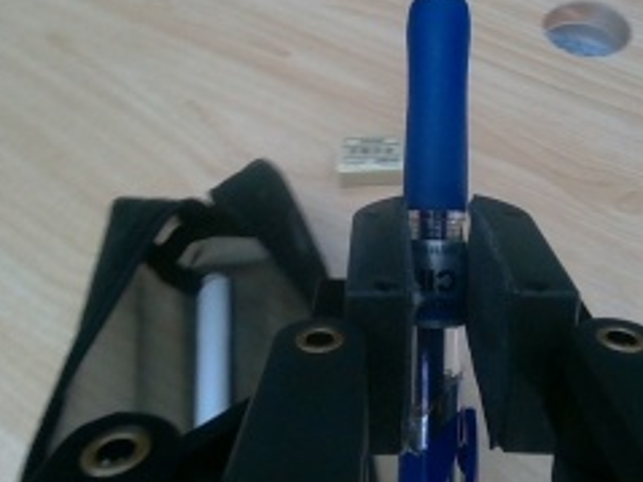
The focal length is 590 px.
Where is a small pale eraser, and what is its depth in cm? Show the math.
Location: (369, 162)
Endpoints: (369, 138), (369, 184)
Apparent size = 184 - 138 = 46 px
Actual size ≈ 2.2 cm
Distance from the camera = focal length · actual size / apparent size = 590 · 2.2 / 46 = 28.2 cm
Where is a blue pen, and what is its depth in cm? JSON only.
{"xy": [439, 445], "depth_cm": 9.5}
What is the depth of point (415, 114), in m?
0.108
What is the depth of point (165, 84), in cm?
33.1
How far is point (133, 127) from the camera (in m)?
0.314
